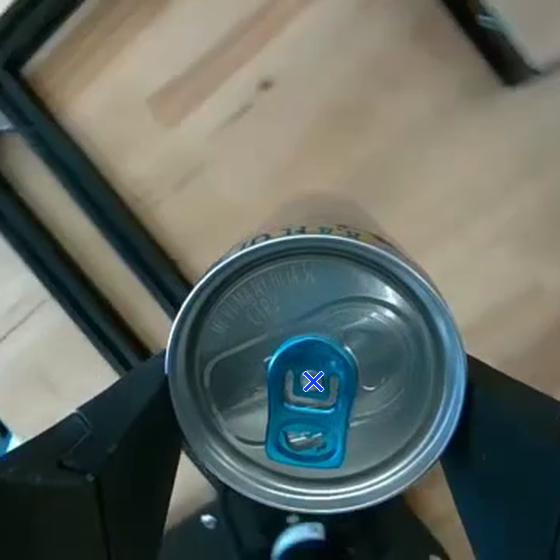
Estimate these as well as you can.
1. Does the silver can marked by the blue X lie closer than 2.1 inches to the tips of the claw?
yes
